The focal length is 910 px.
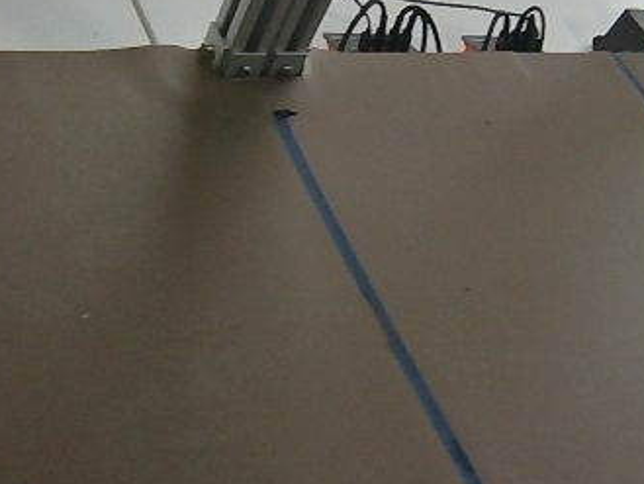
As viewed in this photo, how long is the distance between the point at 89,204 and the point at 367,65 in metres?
0.27

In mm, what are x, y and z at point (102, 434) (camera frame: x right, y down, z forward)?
(-102, 89, 436)

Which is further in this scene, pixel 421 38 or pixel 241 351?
pixel 421 38

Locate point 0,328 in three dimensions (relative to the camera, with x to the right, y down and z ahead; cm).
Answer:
(-15.4, 4.1, 44.7)

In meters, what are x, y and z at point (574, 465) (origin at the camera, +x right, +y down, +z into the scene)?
(0.147, 0.130, 0.535)

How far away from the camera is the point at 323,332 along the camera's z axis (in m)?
0.52

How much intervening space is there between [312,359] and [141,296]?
0.10 meters

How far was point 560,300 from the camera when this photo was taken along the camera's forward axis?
2.019ft

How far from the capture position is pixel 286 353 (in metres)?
0.50

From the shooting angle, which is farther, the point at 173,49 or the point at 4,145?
the point at 173,49

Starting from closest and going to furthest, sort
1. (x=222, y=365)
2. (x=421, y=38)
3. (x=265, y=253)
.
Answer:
(x=222, y=365)
(x=265, y=253)
(x=421, y=38)

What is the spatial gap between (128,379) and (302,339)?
0.333ft

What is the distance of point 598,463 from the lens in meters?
0.54

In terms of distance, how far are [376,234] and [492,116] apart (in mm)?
189

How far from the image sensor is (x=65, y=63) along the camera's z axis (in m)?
0.56

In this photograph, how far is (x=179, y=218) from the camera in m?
0.53

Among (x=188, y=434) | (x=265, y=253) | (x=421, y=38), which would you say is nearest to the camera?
(x=188, y=434)

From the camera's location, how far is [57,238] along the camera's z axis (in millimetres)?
489

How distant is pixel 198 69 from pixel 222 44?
26mm

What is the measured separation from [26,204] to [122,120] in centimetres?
9.1

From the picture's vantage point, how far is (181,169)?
0.55 m

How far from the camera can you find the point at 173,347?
1.566ft

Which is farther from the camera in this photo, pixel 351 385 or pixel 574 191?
pixel 574 191
